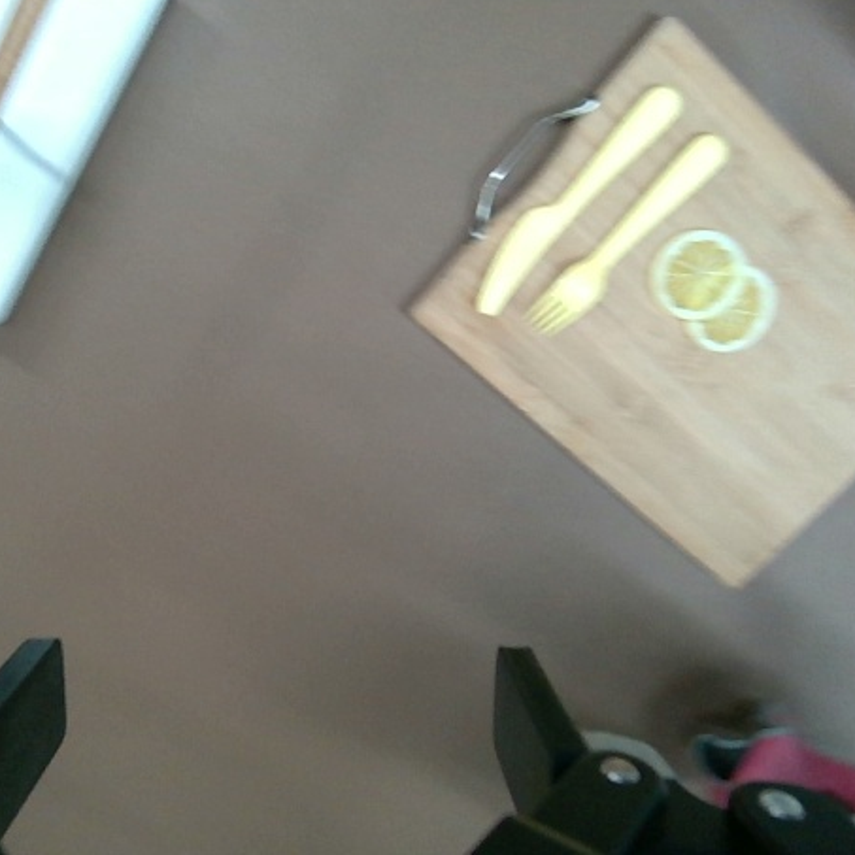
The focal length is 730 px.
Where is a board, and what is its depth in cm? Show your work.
Location: (774, 438)
Edge pixels: (580, 460), (825, 175)
Size in pixels = √((825 − 580)² + (460 − 175)²) = 376 px
Physical size ≈ 24.4 cm
Depth = focal length × physical size / size in pixels = 730 × 24.4 / 376 = 47.4 cm
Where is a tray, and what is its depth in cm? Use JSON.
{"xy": [67, 131], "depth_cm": 44.7}
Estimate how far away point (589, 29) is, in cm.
45.3
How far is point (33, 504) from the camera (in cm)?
52.1
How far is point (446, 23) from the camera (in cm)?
44.8
